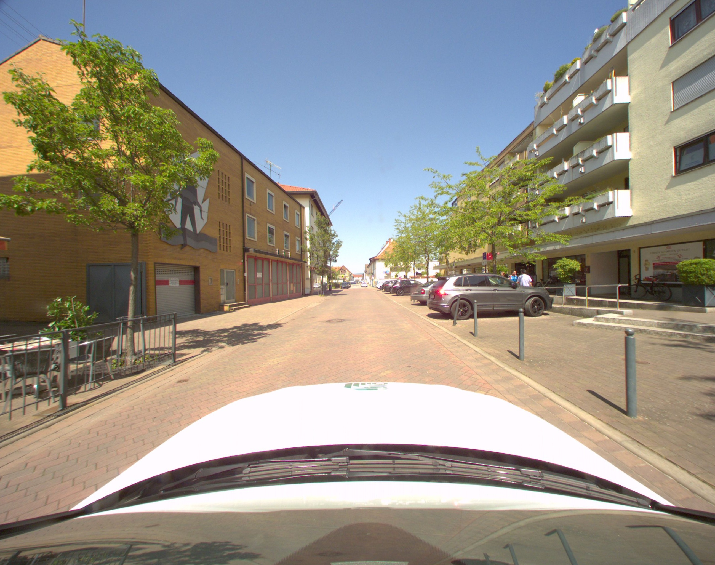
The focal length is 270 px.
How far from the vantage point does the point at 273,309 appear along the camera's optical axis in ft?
52.5

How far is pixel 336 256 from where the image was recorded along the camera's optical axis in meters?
29.8

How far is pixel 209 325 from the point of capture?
10368mm

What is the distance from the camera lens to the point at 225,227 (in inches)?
636

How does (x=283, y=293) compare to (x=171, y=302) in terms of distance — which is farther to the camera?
(x=283, y=293)

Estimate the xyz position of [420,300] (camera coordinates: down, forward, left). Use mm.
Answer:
(1104, 15562, -3389)

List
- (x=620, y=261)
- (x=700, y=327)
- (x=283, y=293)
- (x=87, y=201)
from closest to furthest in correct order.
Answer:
(x=87, y=201) → (x=700, y=327) → (x=620, y=261) → (x=283, y=293)

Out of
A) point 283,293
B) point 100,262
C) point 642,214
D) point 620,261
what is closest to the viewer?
point 100,262

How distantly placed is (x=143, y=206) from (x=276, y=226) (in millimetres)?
17753

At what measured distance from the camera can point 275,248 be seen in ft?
75.1

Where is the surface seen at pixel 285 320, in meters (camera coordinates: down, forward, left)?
(1.75, 11.98, 3.44)

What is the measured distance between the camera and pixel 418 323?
930 centimetres

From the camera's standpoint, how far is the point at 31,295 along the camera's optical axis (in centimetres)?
1143

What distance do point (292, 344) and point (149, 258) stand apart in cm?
833

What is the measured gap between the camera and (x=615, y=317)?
286 inches

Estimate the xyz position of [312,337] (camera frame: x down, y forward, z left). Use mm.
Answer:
(1607, 7684, 1442)

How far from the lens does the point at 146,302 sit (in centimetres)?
1086

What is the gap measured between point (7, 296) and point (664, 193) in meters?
28.7

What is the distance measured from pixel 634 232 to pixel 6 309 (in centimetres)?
2653

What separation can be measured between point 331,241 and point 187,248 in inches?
693

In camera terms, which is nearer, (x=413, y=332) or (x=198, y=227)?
(x=413, y=332)

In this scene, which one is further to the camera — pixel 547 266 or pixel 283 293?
pixel 283 293

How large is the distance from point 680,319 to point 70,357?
12.1 m
